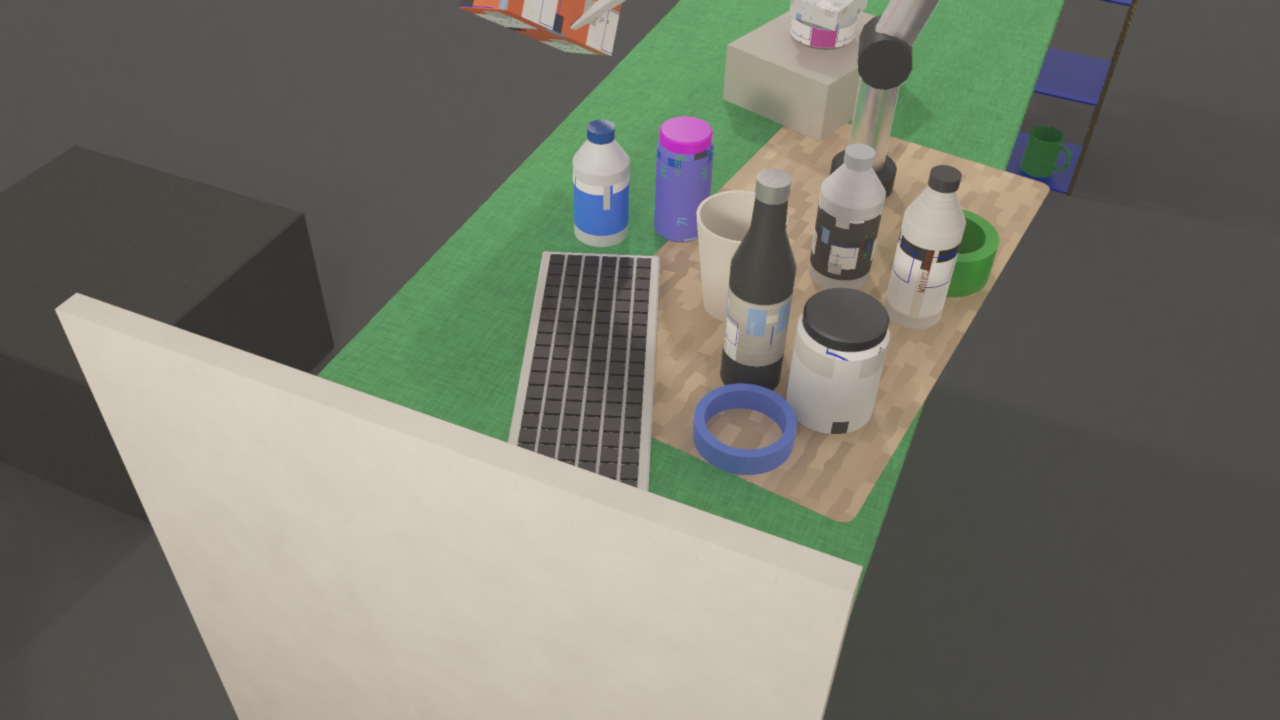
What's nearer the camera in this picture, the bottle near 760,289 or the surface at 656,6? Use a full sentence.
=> In this photo, of the bottle near 760,289 and the surface at 656,6, the one closer to the camera is the bottle near 760,289.
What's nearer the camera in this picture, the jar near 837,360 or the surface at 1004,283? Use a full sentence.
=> In this photo, of the jar near 837,360 and the surface at 1004,283, the one closer to the camera is the jar near 837,360.
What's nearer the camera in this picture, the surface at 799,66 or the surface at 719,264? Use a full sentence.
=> In this photo, of the surface at 799,66 and the surface at 719,264, the one closer to the camera is the surface at 719,264.
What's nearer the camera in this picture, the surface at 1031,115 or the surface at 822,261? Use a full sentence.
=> In this photo, of the surface at 1031,115 and the surface at 822,261, the one closer to the camera is the surface at 822,261.
